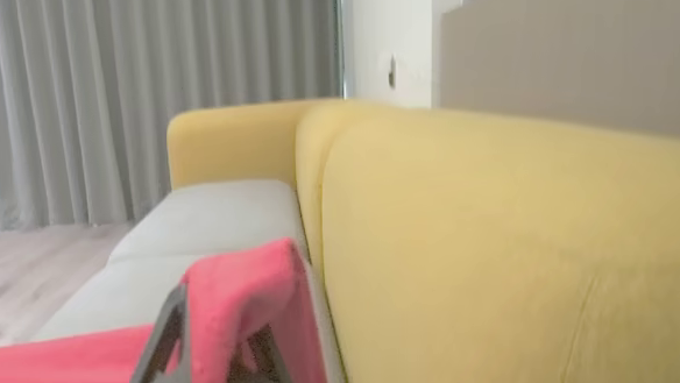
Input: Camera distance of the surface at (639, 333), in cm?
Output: 30.6 cm
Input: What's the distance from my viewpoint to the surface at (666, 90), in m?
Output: 0.734 m
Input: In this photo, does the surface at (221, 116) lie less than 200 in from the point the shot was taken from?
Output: yep
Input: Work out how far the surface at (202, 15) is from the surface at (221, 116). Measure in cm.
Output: 105.2 cm
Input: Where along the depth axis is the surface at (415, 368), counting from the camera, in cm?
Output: 47.1 cm
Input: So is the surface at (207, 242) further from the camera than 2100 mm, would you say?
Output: nope
